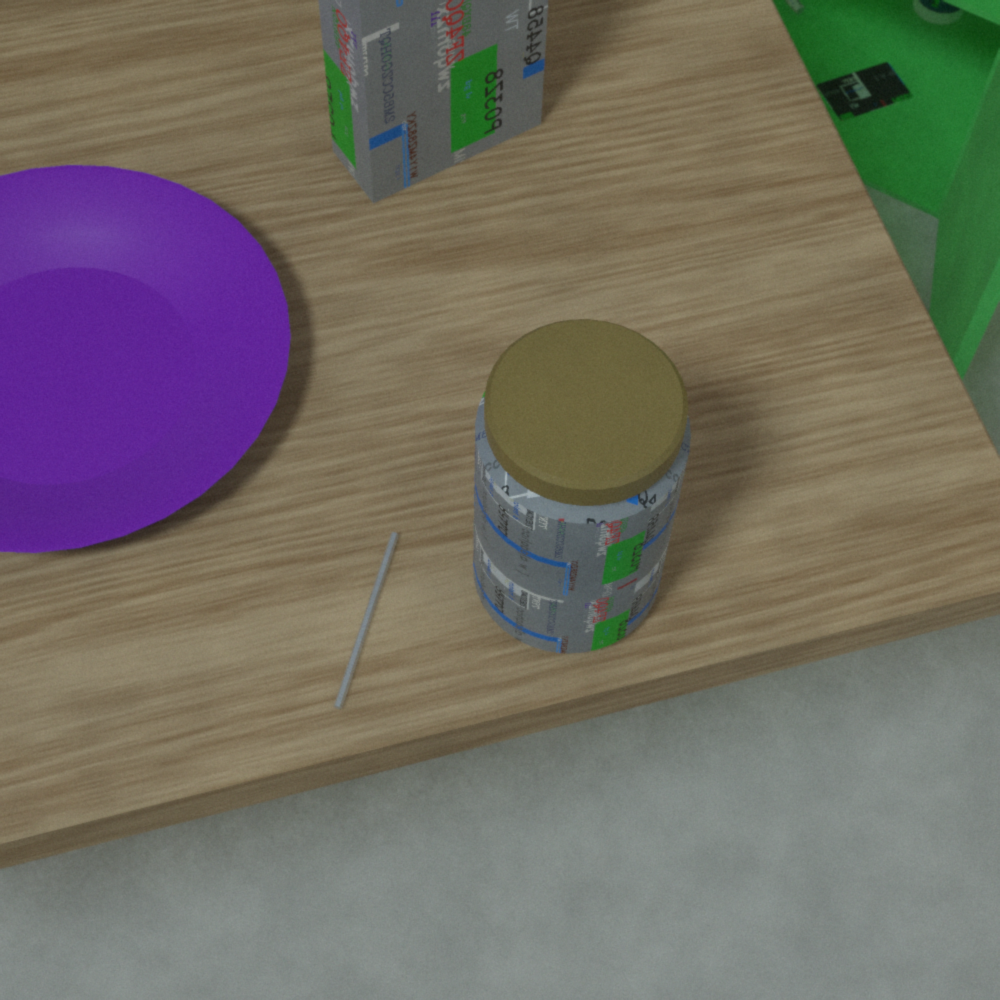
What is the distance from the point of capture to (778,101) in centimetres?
83.1

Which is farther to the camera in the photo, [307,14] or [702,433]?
[307,14]

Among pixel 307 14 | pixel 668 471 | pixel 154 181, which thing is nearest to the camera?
pixel 668 471

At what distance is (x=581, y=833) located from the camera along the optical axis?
4.363 feet

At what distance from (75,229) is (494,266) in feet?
0.63

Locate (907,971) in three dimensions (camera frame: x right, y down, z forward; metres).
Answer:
(0.311, 0.360, 1.280)

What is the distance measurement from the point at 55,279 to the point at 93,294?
0.02 metres

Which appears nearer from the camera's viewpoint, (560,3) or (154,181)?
(154,181)

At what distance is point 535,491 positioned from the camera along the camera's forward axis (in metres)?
0.58

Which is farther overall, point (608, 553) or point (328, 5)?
point (328, 5)

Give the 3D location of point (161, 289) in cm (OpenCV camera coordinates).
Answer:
(-15.4, -9.5, 76.0)

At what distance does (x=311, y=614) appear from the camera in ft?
2.25

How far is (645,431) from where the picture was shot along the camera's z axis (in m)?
0.57

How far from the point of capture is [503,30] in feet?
2.46

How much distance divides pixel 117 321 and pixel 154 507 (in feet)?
0.36

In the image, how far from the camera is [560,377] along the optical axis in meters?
0.59

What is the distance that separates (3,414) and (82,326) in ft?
0.18

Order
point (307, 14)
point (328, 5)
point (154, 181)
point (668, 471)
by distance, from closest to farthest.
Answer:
point (668, 471) < point (328, 5) < point (154, 181) < point (307, 14)

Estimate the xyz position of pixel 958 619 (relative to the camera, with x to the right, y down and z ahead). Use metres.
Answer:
(0.195, 0.051, 0.714)

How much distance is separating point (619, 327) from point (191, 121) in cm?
31.7

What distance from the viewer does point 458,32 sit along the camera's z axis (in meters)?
0.73

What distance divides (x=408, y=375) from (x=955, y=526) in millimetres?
246

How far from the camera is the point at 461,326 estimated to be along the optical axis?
0.76 m
